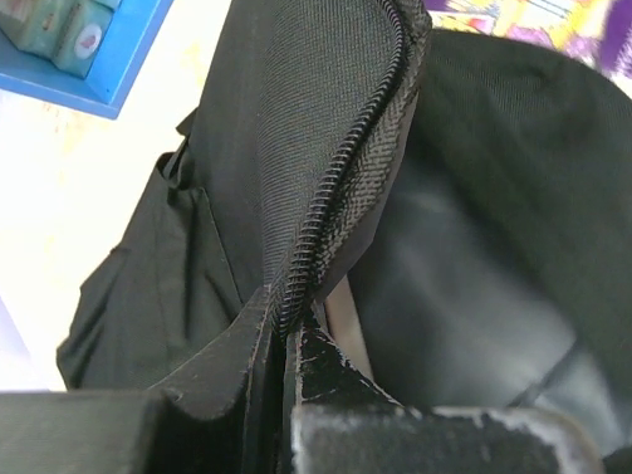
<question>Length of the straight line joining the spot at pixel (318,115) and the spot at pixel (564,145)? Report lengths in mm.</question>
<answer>135</answer>
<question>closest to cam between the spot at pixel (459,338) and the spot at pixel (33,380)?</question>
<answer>spot at pixel (459,338)</answer>
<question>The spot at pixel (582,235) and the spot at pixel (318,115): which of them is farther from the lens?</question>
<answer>spot at pixel (582,235)</answer>
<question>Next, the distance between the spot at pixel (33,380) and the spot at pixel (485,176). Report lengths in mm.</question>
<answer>497</answer>
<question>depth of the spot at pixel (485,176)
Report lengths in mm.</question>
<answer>232</answer>
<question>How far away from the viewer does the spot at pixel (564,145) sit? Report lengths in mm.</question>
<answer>216</answer>
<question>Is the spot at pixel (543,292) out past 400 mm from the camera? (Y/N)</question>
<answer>N.</answer>
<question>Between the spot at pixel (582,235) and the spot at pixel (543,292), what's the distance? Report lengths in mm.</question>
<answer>30</answer>
